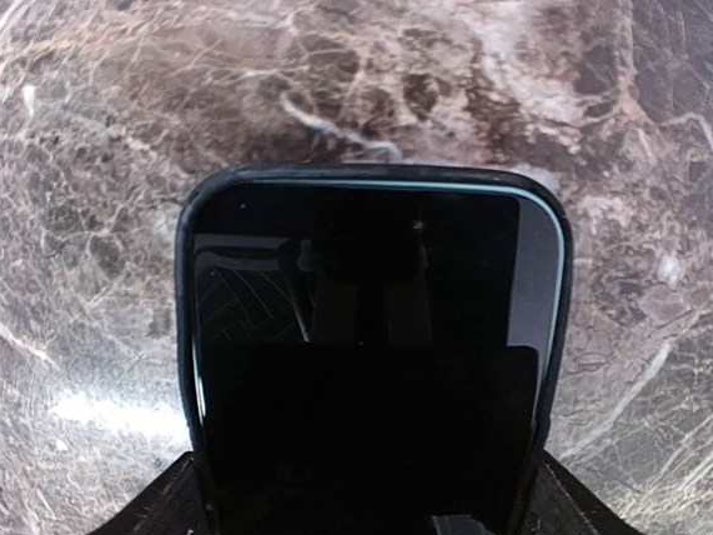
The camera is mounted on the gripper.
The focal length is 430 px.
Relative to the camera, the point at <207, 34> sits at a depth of 79 mm.
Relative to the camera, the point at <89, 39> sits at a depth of 79 mm.
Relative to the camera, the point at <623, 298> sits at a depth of 88 mm.
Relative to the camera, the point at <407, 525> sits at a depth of 89 mm.
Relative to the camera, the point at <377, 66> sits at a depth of 81 mm.
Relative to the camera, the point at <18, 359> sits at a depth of 93 mm.
